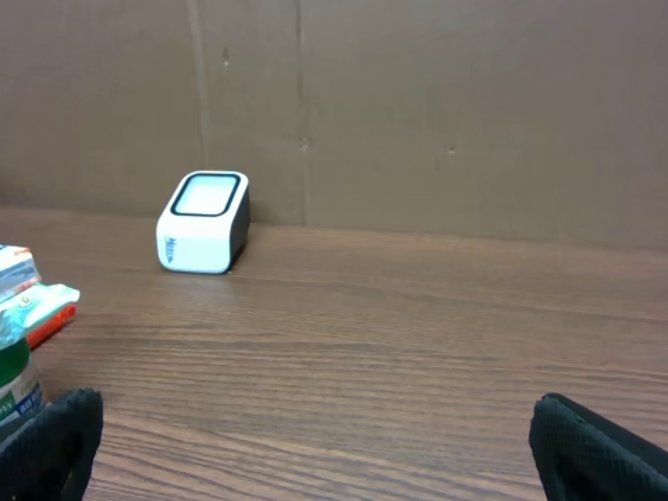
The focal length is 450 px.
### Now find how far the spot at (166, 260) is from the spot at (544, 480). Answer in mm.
493 millimeters.

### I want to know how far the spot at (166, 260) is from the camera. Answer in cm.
52.1 centimeters.

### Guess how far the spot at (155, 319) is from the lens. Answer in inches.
17.3 inches.

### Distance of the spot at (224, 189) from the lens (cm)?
55.0 centimeters.

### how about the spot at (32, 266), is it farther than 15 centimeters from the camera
Yes.

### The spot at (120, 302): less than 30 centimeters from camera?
No.

